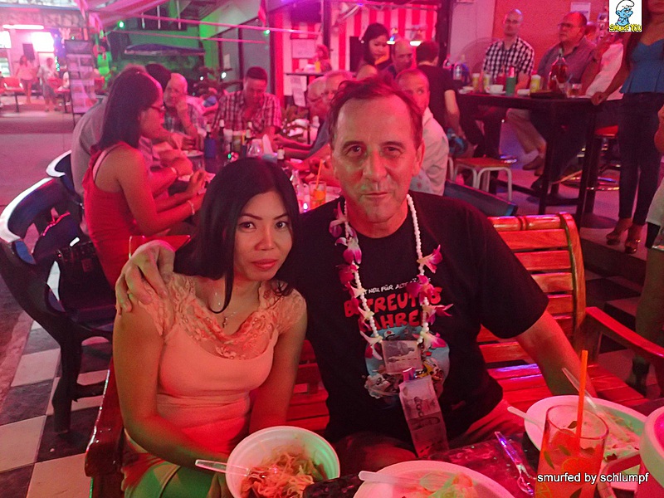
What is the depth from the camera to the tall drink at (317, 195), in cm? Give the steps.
Edges: (317, 181), (317, 207)
True size parallel to the image plane ≈ 10.5 cm
Size in pixels = 207 - 181 = 26 px
Focal length ≈ 540 px
Distance from the camera = focal length × true size / size in pixels = 540 × 10.5 / 26 = 218.1 cm
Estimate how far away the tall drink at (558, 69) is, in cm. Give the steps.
Edges: (561, 50), (556, 91)
True size parallel to the image plane ≈ 28.0 cm
Size in pixels = √((561 - 556)² + (91 - 50)²) = 41 px
Distance from the camera = focal length × true size / size in pixels = 540 × 28.0 / 41 = 368.8 cm
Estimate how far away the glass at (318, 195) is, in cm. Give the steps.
Edges: (317, 182), (317, 207)
True size parallel to the image plane ≈ 10.1 cm
Size in pixels = 207 - 182 = 25 px
Distance from the camera = focal length × true size / size in pixels = 540 × 10.1 / 25 = 218.2 cm
